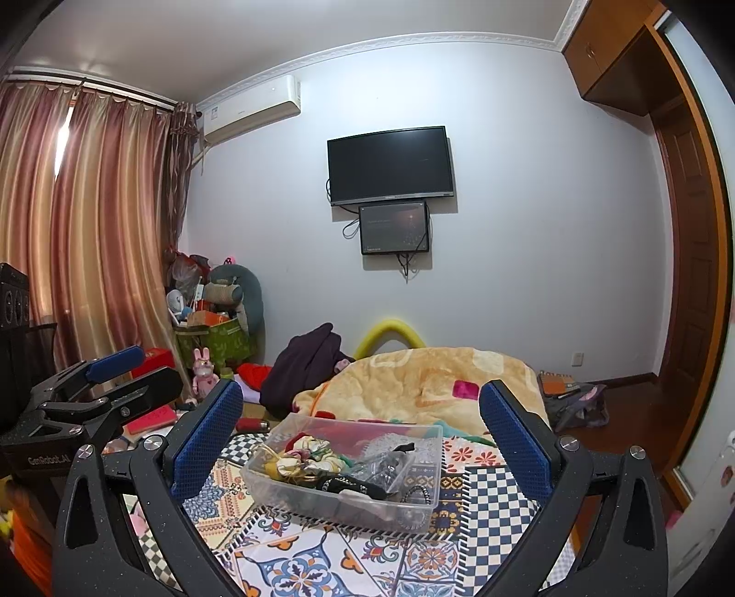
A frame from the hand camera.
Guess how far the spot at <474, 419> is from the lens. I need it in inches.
25.9 inches.

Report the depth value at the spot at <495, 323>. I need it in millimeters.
1568 millimeters.

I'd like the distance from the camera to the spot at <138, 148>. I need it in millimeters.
1330 millimeters.

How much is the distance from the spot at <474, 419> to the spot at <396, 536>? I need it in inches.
18.4 inches.

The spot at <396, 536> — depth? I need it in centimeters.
26.6 centimeters.

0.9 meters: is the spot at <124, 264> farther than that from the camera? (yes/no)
Yes.

